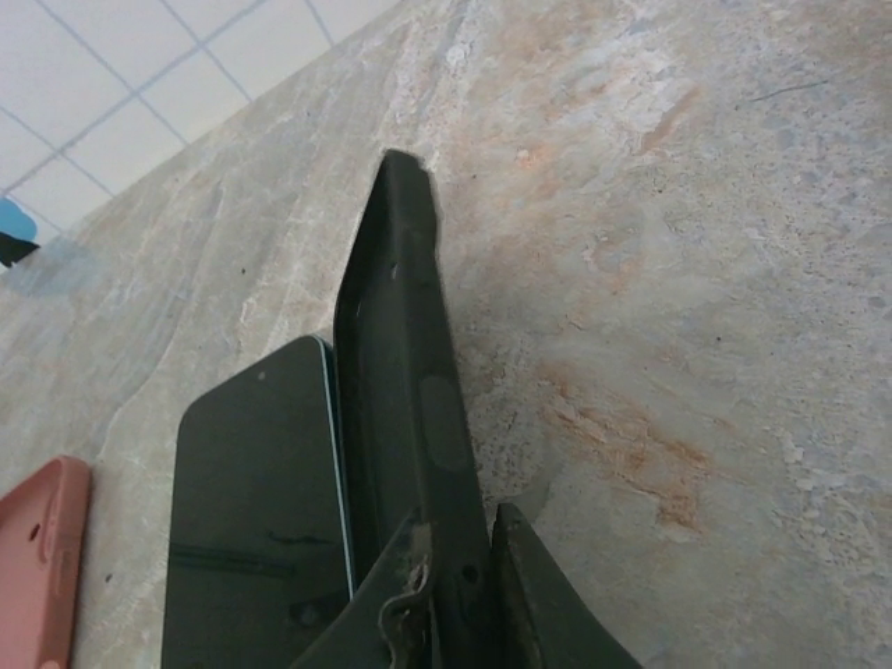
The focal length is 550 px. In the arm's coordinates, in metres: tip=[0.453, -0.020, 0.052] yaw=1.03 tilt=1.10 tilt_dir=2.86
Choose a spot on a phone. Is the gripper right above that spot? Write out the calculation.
Phone: pixel (258, 567)
Spot straight below the gripper: (463, 534)
Gap right in the picture: about -0.082 m
Gap up in the picture: about 0.007 m (measured in the arm's xy plane; from this camera angle, the point appears below the landing spot)
Picture right, in the arm's axes = (cos(yaw), sin(yaw)) = (cos(1.03), sin(1.03)) = (0.515, 0.857)
Picture up, in the arm's axes = (-sin(yaw), cos(yaw)) = (-0.857, 0.515)
Move = gap right * picture right + gap up * picture up = -0.082 * (0.515, 0.857) + 0.007 * (-0.857, 0.515) = (-0.048, -0.067) m
Target = tip + move = (0.453, -0.020) + (-0.048, -0.067) = (0.405, -0.087) m
Distance to move = sqrt((-0.048)^2 + (-0.067)^2) = 0.082 m
Lined up (within 0.02 m)? 0.082 >= 0.02, so no
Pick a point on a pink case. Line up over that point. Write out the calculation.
Pink case: pixel (45, 509)
Spot straight below the gripper: (463, 534)
Gap right in the picture: about -0.223 m
Gap up in the picture: about 0.042 m
Picture right, in the arm's axes = (cos(yaw), sin(yaw)) = (cos(1.03), sin(1.03)) = (0.515, 0.857)
Picture up, in the arm's axes = (-sin(yaw), cos(yaw)) = (-0.857, 0.515)
Move = gap right * picture right + gap up * picture up = -0.223 * (0.515, 0.857) + 0.042 * (-0.857, 0.515) = (-0.151, -0.169) m
Target = tip + move = (0.453, -0.020) + (-0.151, -0.169) = (0.302, -0.189) m
Distance to move = sqrt((-0.151)^2 + (-0.169)^2) = 0.227 m
Lined up before moving (within 0.02 m)? 0.227 >= 0.02, so no
